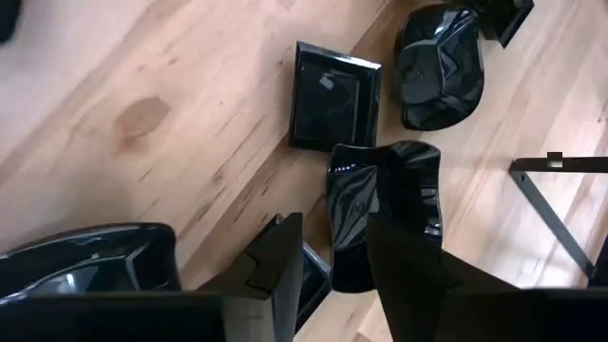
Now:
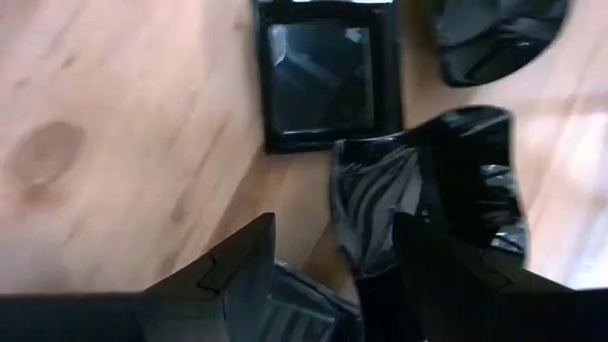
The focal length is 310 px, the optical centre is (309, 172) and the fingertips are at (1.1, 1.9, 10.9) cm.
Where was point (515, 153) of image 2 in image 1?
[441, 185]
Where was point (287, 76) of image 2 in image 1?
[306, 99]
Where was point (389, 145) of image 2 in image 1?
[363, 157]
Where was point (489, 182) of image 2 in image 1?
[425, 201]
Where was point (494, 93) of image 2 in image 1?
[433, 140]
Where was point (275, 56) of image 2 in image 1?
[302, 84]
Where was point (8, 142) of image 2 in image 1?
[122, 104]
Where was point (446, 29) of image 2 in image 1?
[407, 93]
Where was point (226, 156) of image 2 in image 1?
[257, 143]
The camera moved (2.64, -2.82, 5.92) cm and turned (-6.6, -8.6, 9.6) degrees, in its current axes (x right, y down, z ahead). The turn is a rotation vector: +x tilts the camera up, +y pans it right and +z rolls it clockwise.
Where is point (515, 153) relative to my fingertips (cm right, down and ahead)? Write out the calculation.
Same point in image 1: (441, 185)
Lens distortion: small
Corrected for the turn = (441, 185) rotated by (6.6, 8.6, -9.6) degrees = (498, 121)
Shift in y = 121 - 153 = -32 px
Pixels from centre = 121 - 172 = -51 px
Depth = (focal length * move down - pixels from centre * move ahead) / shift = (310 * (-2.82) - (-51) * 5.92) / (-32) = (-874.2 - (-301.92)) / (-32) = -572.28 / (-32) = 17.9 cm
Right of the camera = (x - centre x) * depth / focal length = (515 - 309) * 17.9 / 310 = 11.9 cm
Down from the camera = (y - centre y) * depth / focal length = (153 - 172) * 17.9 / 310 = -1.1 cm
From the fingertips = (right, down, depth) - fingertips = (11.9, -1.1, 17.9) - (1.1, 1.9, 10.9) = (10.8, -3.0, 7.0) cm
Is that point where the fingertips would close? no
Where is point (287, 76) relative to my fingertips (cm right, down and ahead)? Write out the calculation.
Same point in image 1: (306, 99)
Lens distortion: small
Corrected for the turn = (306, 99) rotated by (6.6, 8.6, -9.6) degrees = (338, 57)
Shift in x = 338 - 287 = 51 px
Pixels from centre = 338 - 309 = 29 px
Depth = (focal length * move right - pixels from centre * move ahead) / shift = (310 * 2.64 - 29 * 5.92) / 51 = (818.4 - 171.68) / 51 = 646.72 / 51 = 12.7 cm
Right of the camera = (x - centre x) * depth / focal length = (287 - 309) * 12.7 / 310 = -0.9 cm
Down from the camera = (y - centre y) * depth / focal length = (76 - 172) * 12.7 / 310 = -3.9 cm
From the fingertips = (right, down, depth) - fingertips = (-0.9, -3.9, 12.7) - (1.1, 1.9, 10.9) = (-2.0, -5.8, 1.8) cm
Is that point where the fingertips would close? no
